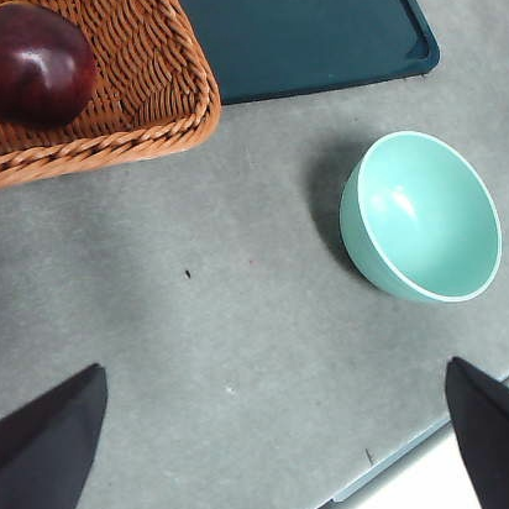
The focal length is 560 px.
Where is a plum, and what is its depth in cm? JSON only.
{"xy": [30, 64], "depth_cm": 26.2}
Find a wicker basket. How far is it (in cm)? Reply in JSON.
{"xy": [152, 105], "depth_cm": 32.8}
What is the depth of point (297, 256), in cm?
37.7
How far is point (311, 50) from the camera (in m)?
0.45
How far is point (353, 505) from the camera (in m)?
0.34
